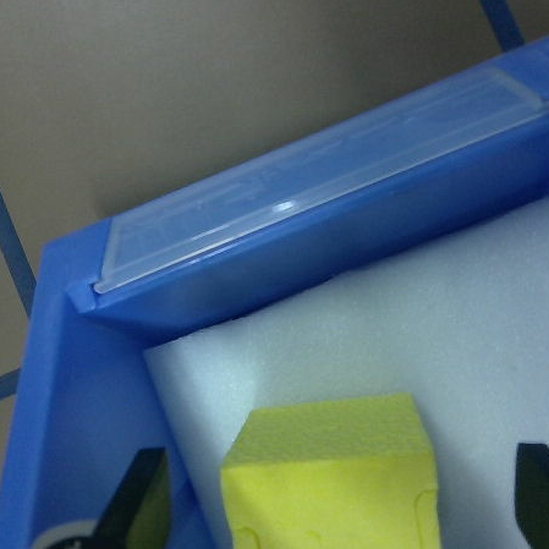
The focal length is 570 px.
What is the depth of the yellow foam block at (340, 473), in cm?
16.0
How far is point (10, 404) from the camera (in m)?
0.263
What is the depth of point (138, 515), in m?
0.115
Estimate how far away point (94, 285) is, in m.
0.193
